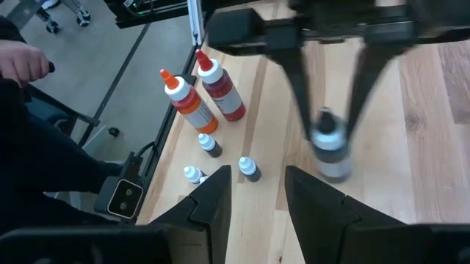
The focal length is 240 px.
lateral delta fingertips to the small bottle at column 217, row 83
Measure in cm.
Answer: Left by 3.2 cm.
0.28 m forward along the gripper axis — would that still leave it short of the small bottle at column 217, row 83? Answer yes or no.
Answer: No.
